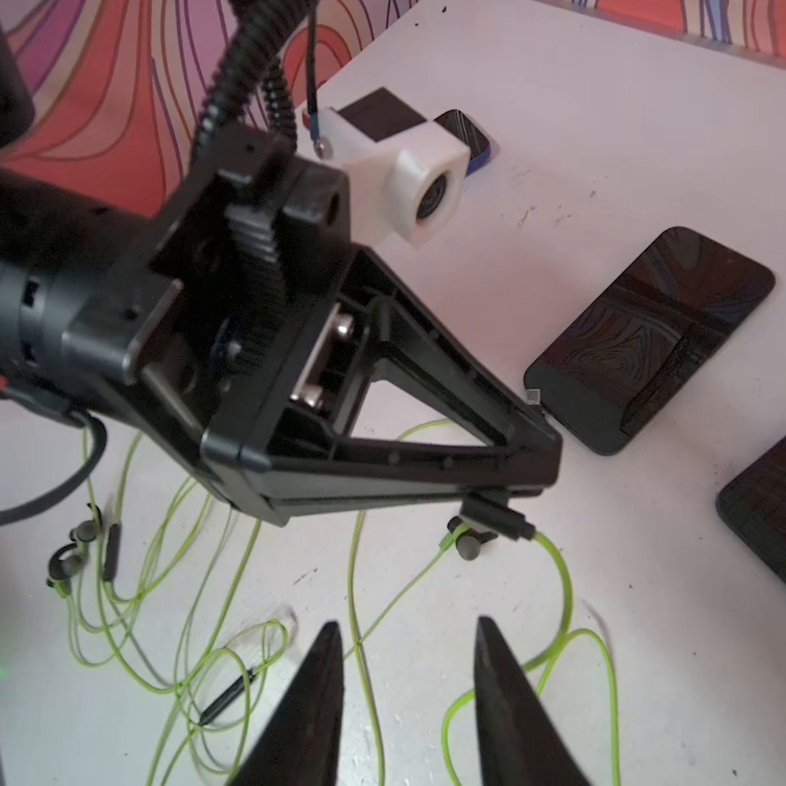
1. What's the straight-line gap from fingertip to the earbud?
15.3 centimeters.
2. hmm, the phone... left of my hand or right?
Right.
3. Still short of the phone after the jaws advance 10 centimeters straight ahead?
Yes.
